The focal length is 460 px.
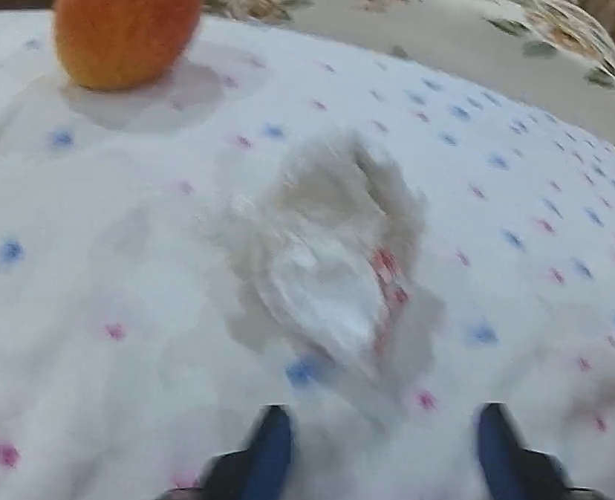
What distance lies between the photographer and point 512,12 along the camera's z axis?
0.754 meters

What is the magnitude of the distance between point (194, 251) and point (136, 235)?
0.025m

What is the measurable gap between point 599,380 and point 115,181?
0.746 ft

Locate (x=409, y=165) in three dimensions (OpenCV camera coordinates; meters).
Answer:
(0.054, -0.046, 0.241)

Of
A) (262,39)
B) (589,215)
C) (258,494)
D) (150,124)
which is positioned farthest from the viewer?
(262,39)

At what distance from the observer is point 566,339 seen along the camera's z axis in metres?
0.174

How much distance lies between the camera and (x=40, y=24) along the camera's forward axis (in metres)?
0.308

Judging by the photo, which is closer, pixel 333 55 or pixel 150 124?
pixel 150 124

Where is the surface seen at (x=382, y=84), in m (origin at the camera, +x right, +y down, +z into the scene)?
(0.049, -0.118, 0.306)

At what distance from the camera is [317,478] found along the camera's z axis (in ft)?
0.389

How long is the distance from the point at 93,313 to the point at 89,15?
15.7 cm

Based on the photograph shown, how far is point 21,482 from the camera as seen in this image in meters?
0.100

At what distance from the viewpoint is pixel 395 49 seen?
2.720 feet

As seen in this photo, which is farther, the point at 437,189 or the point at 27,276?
the point at 437,189

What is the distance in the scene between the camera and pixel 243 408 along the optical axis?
5.14 inches

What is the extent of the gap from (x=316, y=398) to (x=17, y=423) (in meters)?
0.096

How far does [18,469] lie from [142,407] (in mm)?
45

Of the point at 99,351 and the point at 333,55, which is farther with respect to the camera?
the point at 333,55

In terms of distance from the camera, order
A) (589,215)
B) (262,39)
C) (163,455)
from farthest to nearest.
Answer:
(262,39) → (589,215) → (163,455)

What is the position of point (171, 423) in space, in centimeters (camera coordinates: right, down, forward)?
(-4.1, 4.9, 12.3)

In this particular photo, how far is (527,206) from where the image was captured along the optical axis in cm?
23.8

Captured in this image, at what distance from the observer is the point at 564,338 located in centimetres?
17.4

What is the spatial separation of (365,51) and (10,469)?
0.354 meters
